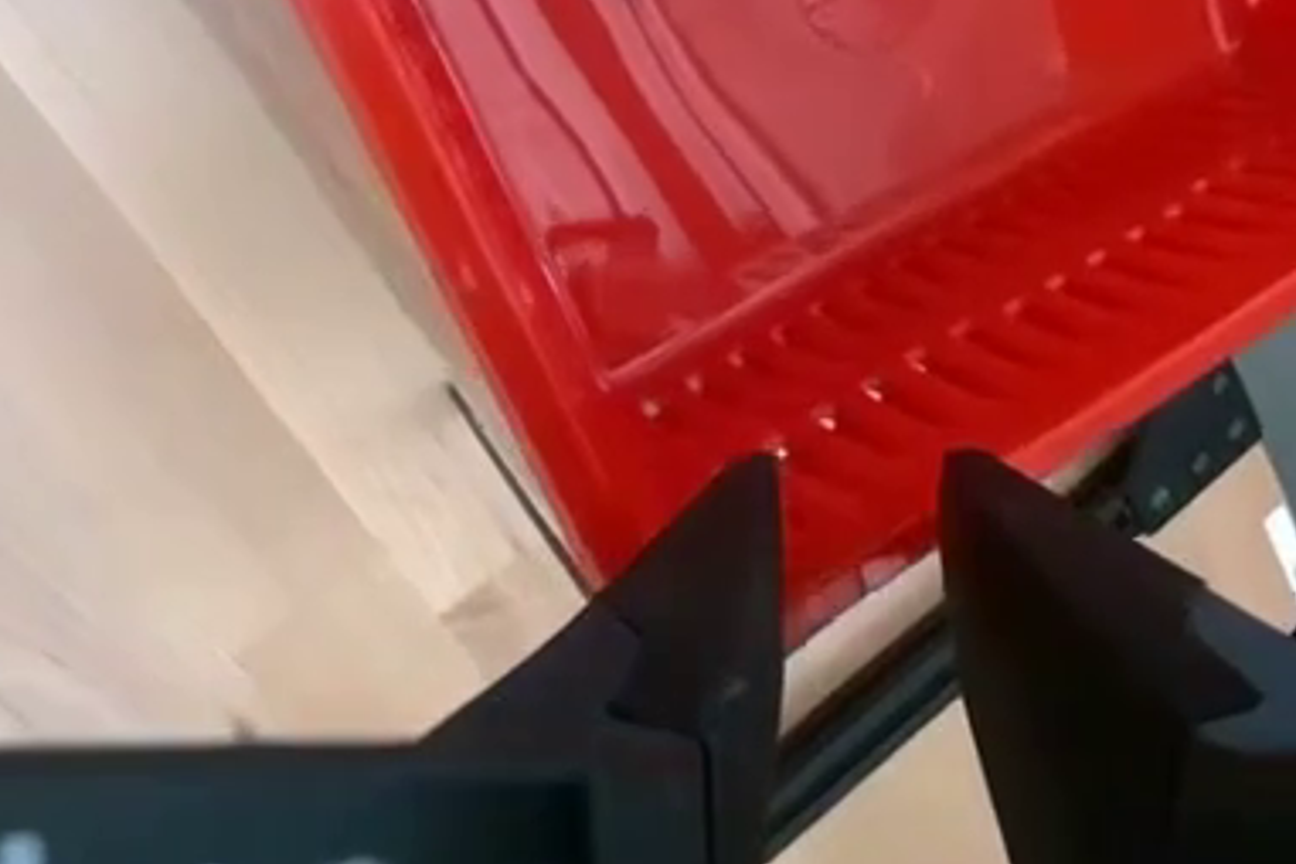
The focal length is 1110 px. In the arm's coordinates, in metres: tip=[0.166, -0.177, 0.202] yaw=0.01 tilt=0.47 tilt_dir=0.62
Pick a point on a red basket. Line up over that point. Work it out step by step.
Red basket: pixel (923, 49)
Where the gripper would land: (845, 517)
Error right in the picture: about 0.049 m
Error up in the picture: about 0.060 m
Picture right, in the arm's axes = (cos(yaw), sin(yaw)) = (cos(0.01), sin(0.01)) = (1.000, 0.010)
Picture up, in the arm's axes = (-sin(yaw), cos(yaw)) = (-0.010, 1.000)
Move = error right * picture right + error up * picture up = 0.049 * (1.000, 0.010) + 0.060 * (-0.010, 1.000) = (0.048, 0.060) m
Goal = tip + move = (0.166, -0.177) + (0.048, 0.060) = (0.214, -0.117) m
Length of the move = sqrt(0.048^2 + 0.060^2) = 0.077 m
Lined up before the move (within 0.02 m)? 0.077 >= 0.02, so no
